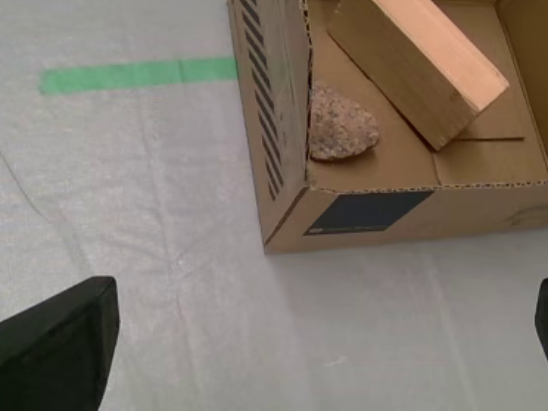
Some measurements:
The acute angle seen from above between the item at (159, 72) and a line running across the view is 14 deg.
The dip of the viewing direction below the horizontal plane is 66 deg.
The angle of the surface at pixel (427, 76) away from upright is 1 deg.
